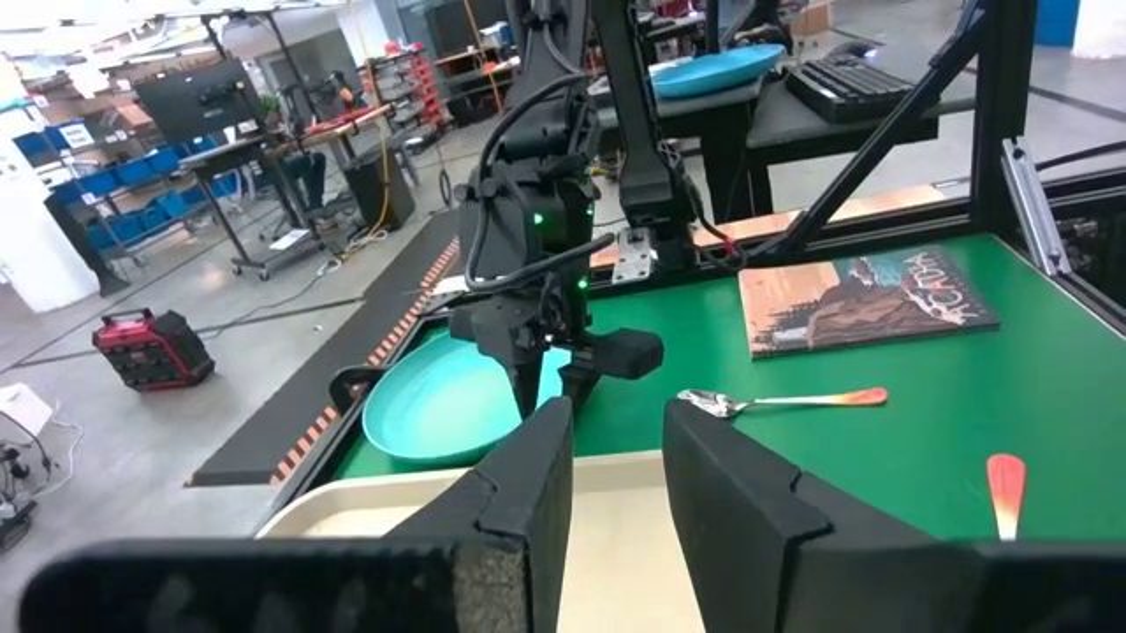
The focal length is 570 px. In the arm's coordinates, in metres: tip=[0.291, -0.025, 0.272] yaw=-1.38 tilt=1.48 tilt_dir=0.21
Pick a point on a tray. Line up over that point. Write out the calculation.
Tray: at (627, 586)
Going straight down, the gripper lands: below the picture
Gap right in the picture ~ -0.036 m
Gap up in the picture ~ 0.231 m
Picture right, in the arm's axes = (cos(yaw), sin(yaw)) = (cos(-1.38), sin(-1.38)) = (0.190, -0.982)
Picture up, in the arm's axes = (-sin(yaw), cos(yaw)) = (0.982, 0.190)
Move = gap right * picture right + gap up * picture up = -0.036 * (0.190, -0.982) + 0.231 * (0.982, 0.190) = (0.220, 0.079) m
New position = tip + move = (0.291, -0.025) + (0.220, 0.079) = (0.511, 0.054) m
Length of the move = sqrt(0.220**2 + 0.079**2) = 0.234 m
Lined up before the move (within 0.02 m)? 0.234 >= 0.02, so no
